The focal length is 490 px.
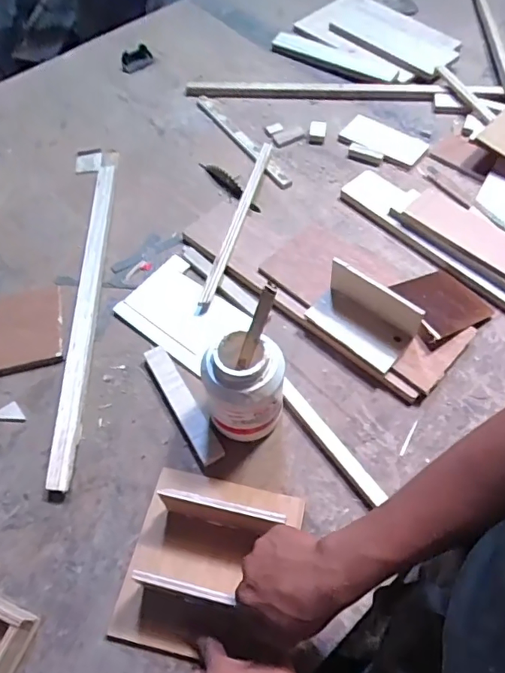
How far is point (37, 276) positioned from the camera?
811 mm

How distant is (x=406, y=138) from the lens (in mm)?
971

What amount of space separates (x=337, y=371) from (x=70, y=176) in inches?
26.06

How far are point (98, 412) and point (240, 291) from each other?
0.279 meters

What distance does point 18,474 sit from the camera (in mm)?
629

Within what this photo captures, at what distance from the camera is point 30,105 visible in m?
1.092

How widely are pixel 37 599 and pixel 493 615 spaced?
482mm

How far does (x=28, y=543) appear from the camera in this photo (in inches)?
23.05

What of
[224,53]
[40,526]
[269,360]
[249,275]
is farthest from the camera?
[224,53]

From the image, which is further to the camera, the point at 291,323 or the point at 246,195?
the point at 246,195

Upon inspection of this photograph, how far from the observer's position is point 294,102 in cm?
105.2

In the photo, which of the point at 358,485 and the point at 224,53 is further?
the point at 224,53

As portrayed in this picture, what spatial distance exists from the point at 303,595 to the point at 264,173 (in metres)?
0.747

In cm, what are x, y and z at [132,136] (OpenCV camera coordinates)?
(-25.2, -42.2, 102.2)

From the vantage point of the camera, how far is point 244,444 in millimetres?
641

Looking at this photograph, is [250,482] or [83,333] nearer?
[250,482]

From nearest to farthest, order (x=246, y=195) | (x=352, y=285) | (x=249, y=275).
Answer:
1. (x=352, y=285)
2. (x=249, y=275)
3. (x=246, y=195)

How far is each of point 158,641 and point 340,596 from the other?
24.0 centimetres

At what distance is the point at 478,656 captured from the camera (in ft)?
0.969

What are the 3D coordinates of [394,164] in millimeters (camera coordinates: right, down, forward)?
(269, -324, 917)

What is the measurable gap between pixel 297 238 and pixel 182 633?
1.899 feet

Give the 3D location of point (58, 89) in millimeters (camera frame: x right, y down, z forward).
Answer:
(-445, -568, 1113)

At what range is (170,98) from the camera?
1.102 meters
